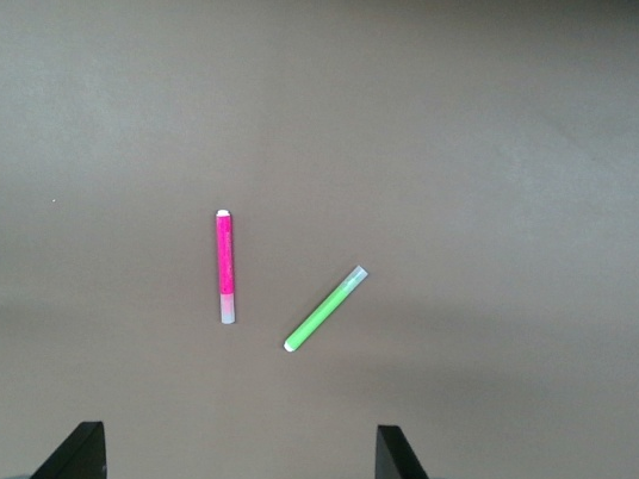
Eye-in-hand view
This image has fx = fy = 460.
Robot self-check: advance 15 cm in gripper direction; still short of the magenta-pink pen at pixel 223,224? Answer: yes
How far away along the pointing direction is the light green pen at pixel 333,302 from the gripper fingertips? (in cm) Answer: 38.0 cm
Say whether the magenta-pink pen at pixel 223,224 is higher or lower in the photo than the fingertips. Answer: higher
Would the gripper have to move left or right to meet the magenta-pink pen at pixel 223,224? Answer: left
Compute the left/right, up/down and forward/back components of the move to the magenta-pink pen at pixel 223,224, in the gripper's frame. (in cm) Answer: left 4.5 cm, then up 6.7 cm, then forward 37.1 cm
